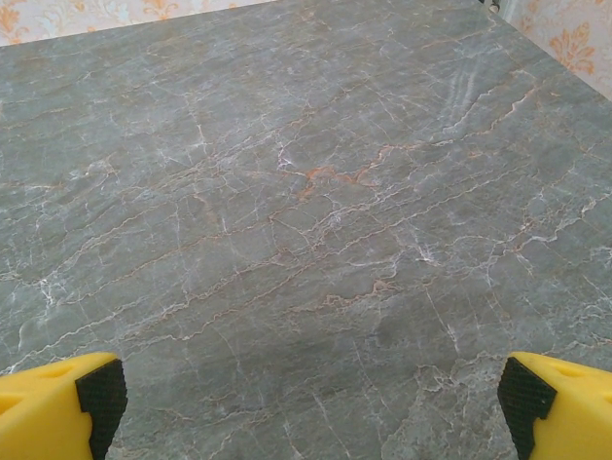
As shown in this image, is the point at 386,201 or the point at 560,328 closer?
the point at 560,328

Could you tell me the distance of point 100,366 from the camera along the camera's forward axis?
0.275ft

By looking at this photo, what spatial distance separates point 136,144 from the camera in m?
0.256

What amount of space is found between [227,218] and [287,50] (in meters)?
0.186

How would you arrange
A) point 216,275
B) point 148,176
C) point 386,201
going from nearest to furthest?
point 216,275
point 386,201
point 148,176

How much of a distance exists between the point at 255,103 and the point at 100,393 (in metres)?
0.230

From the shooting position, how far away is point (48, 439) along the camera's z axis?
6.9cm

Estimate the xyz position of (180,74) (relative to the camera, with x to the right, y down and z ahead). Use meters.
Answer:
(-0.102, -0.127, 0.309)

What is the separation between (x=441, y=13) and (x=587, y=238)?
260 mm

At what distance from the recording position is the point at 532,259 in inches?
7.09

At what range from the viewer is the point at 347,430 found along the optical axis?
142mm

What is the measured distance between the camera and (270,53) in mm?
320

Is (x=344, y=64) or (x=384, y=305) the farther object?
(x=344, y=64)

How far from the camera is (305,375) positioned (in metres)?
0.155

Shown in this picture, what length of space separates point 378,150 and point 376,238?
6.8 cm

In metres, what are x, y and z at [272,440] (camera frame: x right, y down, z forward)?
(-0.012, 0.078, 0.141)

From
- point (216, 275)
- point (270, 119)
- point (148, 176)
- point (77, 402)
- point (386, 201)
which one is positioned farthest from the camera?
point (270, 119)

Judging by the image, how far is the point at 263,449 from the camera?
140mm

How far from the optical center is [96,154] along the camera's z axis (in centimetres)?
25.3

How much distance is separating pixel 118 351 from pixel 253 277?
2.64 inches

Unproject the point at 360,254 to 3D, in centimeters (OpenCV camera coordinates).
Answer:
(2.7, 1.2, 18.9)

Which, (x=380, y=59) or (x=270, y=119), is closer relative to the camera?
(x=270, y=119)

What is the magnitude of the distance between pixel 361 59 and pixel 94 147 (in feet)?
0.689
